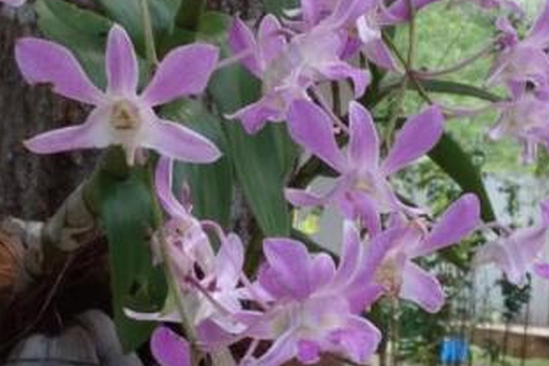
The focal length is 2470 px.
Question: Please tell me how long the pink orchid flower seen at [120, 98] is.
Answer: Approximately 6 cm.

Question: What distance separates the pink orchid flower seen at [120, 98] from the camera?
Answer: Approximately 71 cm.

